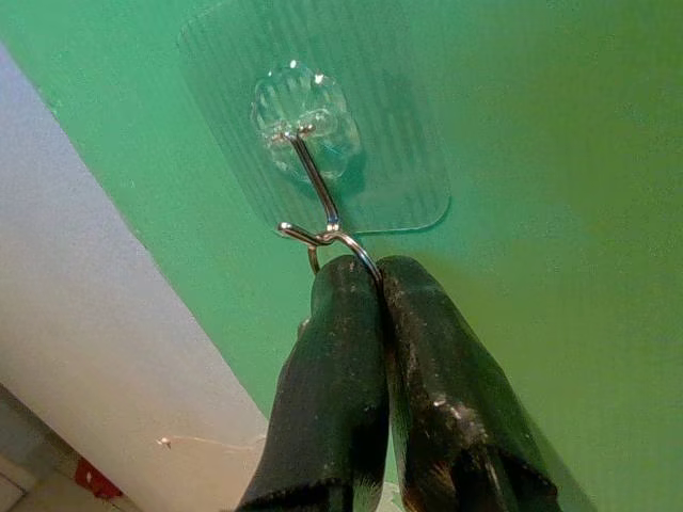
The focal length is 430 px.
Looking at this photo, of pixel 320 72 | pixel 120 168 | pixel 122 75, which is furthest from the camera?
pixel 120 168

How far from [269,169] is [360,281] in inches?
1.43

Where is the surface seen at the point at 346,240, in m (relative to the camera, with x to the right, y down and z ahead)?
(0.001, -0.003, 0.105)

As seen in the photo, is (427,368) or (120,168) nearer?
(427,368)

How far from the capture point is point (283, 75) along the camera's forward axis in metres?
0.090

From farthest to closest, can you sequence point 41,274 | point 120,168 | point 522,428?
point 41,274 > point 120,168 > point 522,428

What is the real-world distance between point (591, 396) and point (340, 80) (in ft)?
0.312

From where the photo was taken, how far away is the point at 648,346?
0.092m

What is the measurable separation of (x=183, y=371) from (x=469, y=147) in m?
0.199

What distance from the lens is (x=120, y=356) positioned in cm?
26.6

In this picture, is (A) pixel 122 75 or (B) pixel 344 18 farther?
(A) pixel 122 75

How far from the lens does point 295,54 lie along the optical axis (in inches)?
3.39

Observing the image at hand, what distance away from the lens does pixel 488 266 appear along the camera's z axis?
0.311 feet

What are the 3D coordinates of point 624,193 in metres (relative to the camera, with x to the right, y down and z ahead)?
(0.050, -0.010, 0.076)

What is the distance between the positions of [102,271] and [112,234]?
3.7 centimetres

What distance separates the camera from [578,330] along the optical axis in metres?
0.096

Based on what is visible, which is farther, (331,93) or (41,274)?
(41,274)

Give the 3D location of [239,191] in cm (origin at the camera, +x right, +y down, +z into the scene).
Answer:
(-2.8, -1.6, 11.7)

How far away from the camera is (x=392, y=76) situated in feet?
0.264

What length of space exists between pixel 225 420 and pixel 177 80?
0.650 ft

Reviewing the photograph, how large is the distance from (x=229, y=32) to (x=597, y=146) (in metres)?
0.074

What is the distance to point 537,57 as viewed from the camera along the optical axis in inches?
2.70

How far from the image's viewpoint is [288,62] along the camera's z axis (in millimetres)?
88
